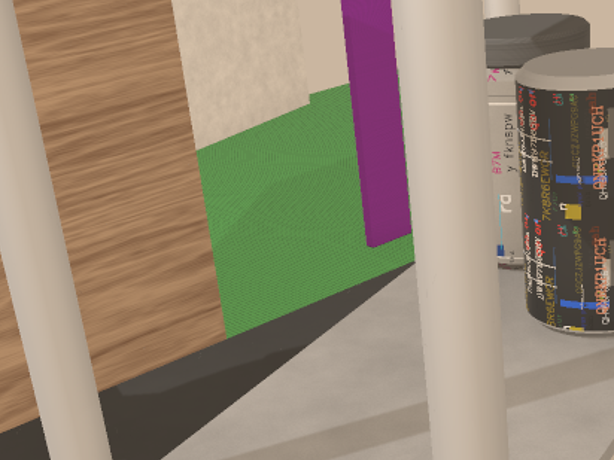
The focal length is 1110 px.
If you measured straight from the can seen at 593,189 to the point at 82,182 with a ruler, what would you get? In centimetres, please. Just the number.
166.4
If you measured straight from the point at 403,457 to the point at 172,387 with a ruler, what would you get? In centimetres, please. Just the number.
63.6
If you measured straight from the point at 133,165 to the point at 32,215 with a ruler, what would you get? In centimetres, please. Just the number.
175.8
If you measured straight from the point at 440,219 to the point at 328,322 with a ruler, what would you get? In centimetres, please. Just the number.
86.7
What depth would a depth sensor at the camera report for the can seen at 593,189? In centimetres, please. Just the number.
47.8
